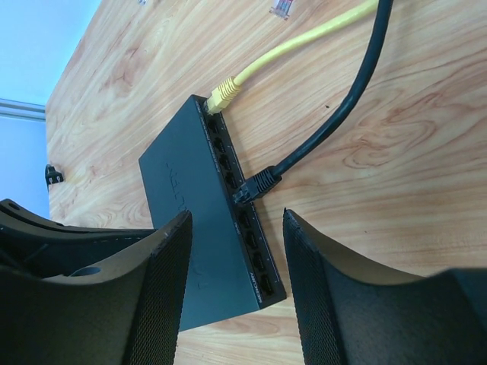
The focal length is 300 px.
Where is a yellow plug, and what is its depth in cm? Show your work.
Location: (227, 90)
Edge pixels: (214, 89), (228, 103)
Span in pixels = √((228 - 214)² + (103 - 89)²) = 20 px
True span ≈ 1.4 cm
Distance from the camera = focal length × true span / span in pixels = 300 × 1.4 / 20 = 21.0 cm
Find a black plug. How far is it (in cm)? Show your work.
Location: (257, 185)
Edge pixels: (250, 177), (262, 196)
Span in pixels = √((262 - 250)² + (196 - 177)²) = 22 px
True span ≈ 1.4 cm
Distance from the camera = focal length × true span / span in pixels = 300 × 1.4 / 22 = 19.1 cm
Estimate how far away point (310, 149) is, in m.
0.155
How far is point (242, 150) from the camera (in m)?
0.218
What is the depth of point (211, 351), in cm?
24.0
